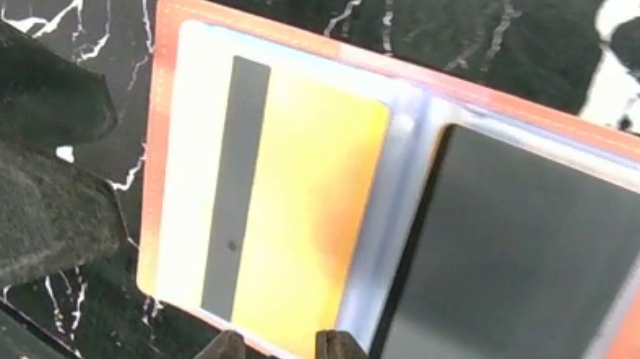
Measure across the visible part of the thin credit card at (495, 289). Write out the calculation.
Real span ≈ 5.3 cm
Opposite edges: (402, 255), (602, 329)
Span in pixels = √((602 - 402)² + (329 - 255)²) = 213 px
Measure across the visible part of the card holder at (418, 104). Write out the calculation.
Real span ≈ 8.0 cm
Opposite edges: (374, 349), (458, 79)
Span in pixels = √((458 - 374)² + (349 - 79)²) = 283 px
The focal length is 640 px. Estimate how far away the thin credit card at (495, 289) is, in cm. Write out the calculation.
Distance = focal length × real span / span in pixels = 640 × 5.3 / 213 = 15.9 cm
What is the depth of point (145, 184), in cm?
21.4
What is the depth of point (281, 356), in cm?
21.0
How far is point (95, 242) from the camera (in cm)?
10.7
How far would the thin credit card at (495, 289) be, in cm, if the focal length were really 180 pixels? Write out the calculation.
Distance = focal length × real span / span in pixels = 180 × 5.3 / 213 = 4.5 cm
